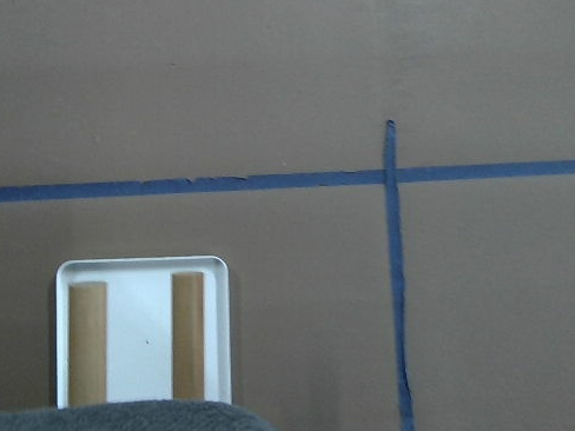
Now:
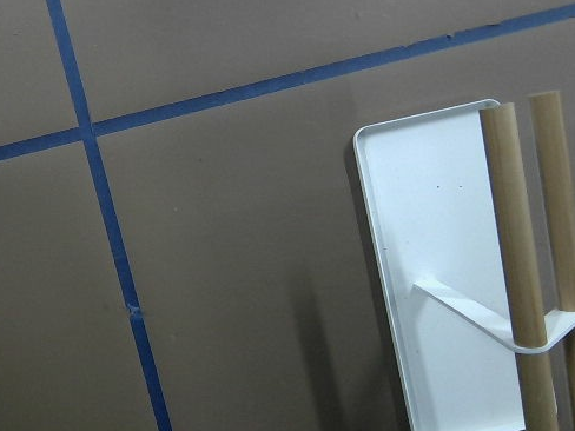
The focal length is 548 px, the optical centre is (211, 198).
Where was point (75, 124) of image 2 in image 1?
out of view
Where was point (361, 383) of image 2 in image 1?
out of view
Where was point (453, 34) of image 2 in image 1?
[193, 179]
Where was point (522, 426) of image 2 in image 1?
out of view
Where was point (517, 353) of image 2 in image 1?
out of view
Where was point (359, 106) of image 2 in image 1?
[77, 237]
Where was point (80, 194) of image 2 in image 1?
out of view
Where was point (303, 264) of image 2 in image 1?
out of view
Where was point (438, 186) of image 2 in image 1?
[148, 343]
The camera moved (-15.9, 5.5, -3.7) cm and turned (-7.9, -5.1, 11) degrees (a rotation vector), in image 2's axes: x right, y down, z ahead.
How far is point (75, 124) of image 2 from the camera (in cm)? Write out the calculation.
Same point in image 1: out of view, so can't triangulate
Estimated depth ≈ 39.5 cm
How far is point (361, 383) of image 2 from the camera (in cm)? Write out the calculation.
Same point in image 1: out of view, so can't triangulate
Estimated depth ≈ 40.7 cm
